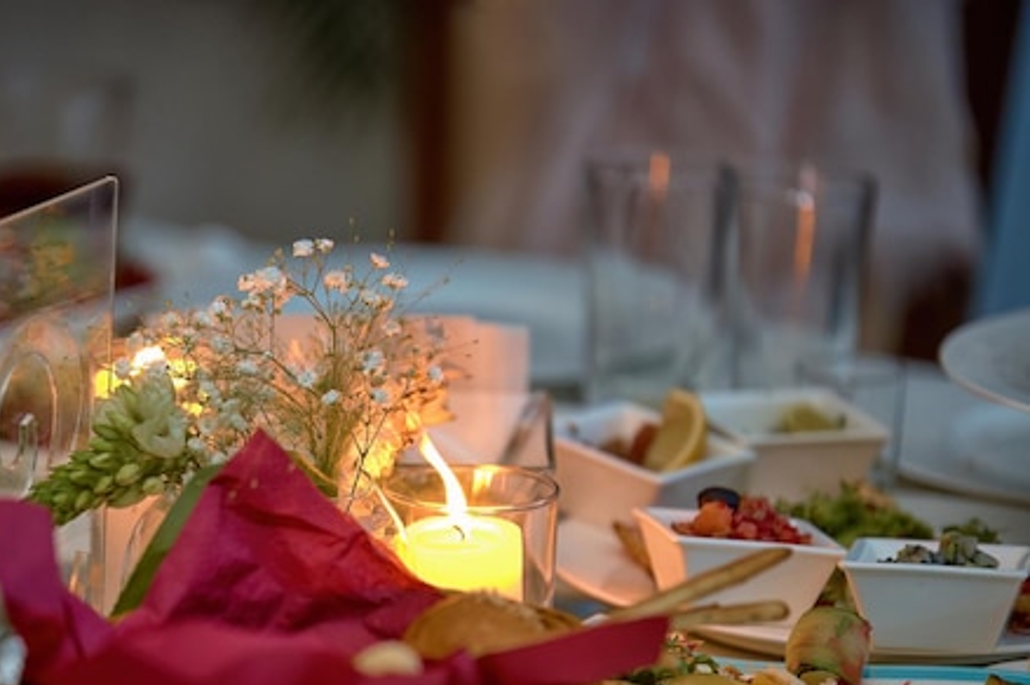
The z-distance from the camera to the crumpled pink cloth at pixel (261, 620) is 1.29 m.
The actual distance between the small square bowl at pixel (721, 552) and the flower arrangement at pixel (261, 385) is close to 0.25 m.
